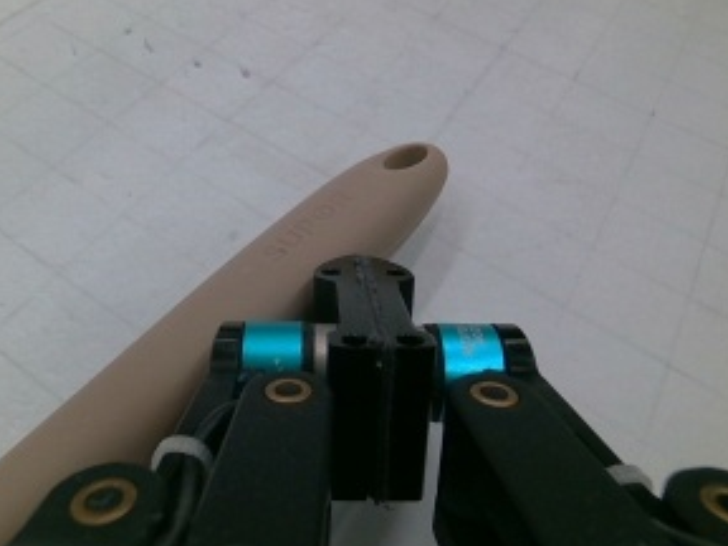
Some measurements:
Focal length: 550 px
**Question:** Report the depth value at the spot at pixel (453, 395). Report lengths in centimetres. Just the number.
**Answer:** 7.0

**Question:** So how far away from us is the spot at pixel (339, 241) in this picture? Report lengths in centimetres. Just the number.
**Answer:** 10.0

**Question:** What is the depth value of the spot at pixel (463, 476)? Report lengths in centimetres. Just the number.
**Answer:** 6.6

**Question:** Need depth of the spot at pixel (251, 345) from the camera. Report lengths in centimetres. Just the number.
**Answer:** 7.5

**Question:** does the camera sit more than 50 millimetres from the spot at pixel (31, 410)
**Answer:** Yes.

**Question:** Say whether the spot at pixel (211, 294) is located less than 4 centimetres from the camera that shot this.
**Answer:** No.

